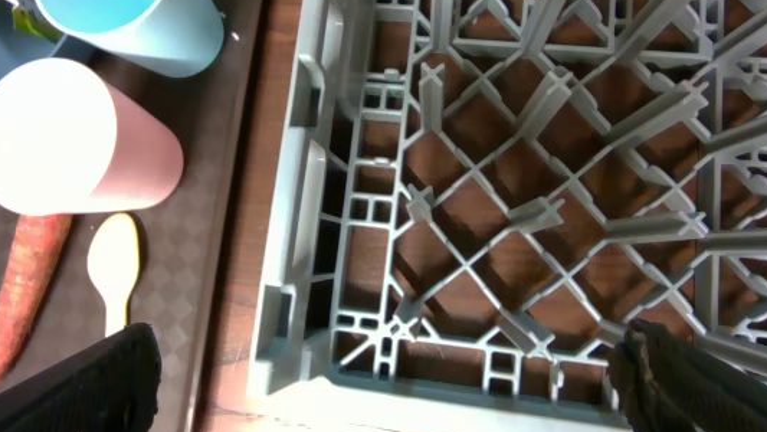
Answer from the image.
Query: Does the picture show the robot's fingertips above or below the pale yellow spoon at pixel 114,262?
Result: below
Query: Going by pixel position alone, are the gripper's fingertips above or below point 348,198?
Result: below
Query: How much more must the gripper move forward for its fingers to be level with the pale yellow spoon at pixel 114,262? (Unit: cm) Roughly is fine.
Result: 17
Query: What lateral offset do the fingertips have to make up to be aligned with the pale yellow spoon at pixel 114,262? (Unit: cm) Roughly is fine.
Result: left 17
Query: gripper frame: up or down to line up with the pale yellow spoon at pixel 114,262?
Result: down
